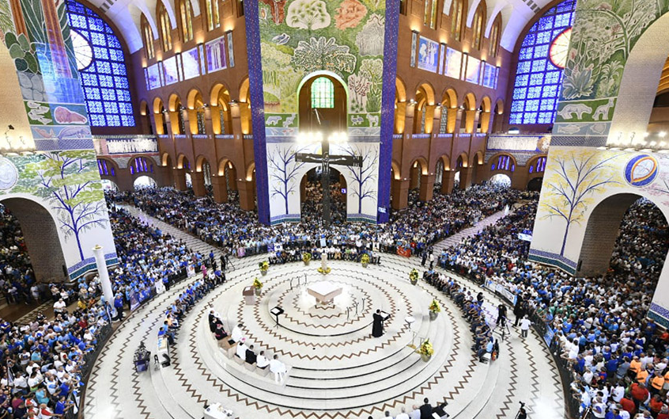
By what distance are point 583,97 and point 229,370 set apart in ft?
59.7

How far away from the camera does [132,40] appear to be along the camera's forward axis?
110 feet

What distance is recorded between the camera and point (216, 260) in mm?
18984

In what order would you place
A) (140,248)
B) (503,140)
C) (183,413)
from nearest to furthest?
1. (183,413)
2. (140,248)
3. (503,140)

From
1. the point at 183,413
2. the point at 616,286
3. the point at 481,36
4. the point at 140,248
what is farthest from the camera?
the point at 481,36

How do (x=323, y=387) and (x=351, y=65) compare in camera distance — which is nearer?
(x=323, y=387)

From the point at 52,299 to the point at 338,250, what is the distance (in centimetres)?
1415

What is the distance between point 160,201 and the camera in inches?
1165

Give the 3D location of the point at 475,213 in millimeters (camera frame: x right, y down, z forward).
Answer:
(11003, 364, 25786)

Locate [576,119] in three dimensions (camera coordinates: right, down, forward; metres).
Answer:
(10.95, -4.05, 15.21)

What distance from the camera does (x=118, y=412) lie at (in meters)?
8.68

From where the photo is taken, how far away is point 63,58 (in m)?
14.3

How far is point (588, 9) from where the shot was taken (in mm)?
14475

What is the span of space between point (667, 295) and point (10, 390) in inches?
827

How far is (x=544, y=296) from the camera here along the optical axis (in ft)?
44.3

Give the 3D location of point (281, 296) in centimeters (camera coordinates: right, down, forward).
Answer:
(-236, 389, 1427)

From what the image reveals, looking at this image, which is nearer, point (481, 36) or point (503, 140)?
point (481, 36)

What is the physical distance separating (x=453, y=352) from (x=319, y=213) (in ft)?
52.6

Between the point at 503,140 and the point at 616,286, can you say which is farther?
the point at 503,140

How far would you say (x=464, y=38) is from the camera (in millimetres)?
28514

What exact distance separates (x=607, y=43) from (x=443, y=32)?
1449 cm

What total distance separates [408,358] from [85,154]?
1669 cm

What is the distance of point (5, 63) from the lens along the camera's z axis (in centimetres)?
1270
